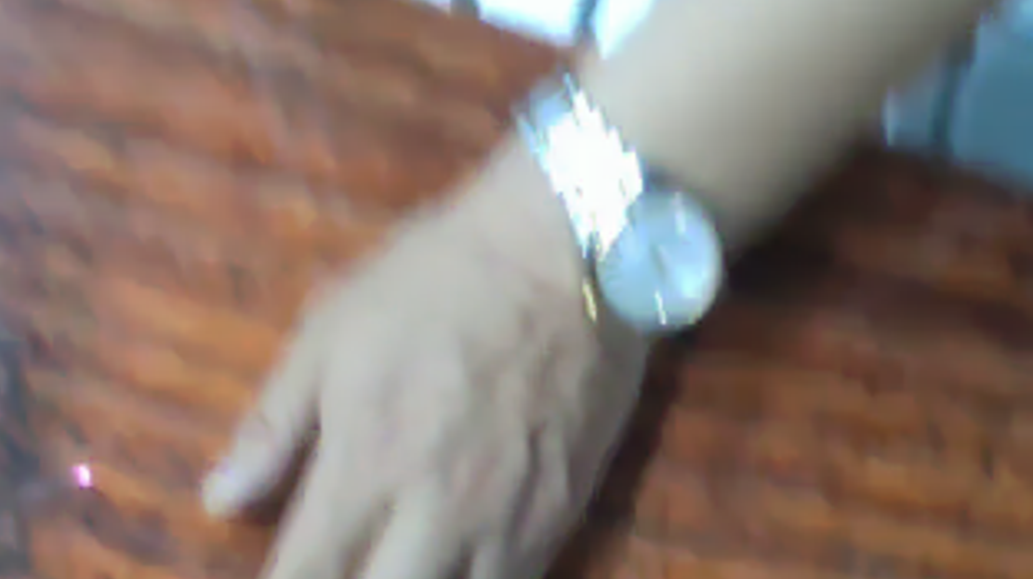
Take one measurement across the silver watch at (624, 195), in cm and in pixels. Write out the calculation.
Physical size: about 6.9 cm
Opposite edges: (581, 90), (679, 329)
Size in pixels = sqrt((679 - 581)^2 + (329 - 90)^2) = 258 px
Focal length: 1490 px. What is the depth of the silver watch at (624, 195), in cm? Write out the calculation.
Depth = focal length * physical size / size in pixels = 1490 * 6.9 / 258 = 39.8 cm
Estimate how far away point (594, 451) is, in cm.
42.1
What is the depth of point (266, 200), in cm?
45.6
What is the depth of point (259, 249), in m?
0.454
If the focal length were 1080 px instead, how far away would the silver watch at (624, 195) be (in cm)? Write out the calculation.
Depth = focal length * physical size / size in pixels = 1080 * 6.9 / 258 = 28.9 cm
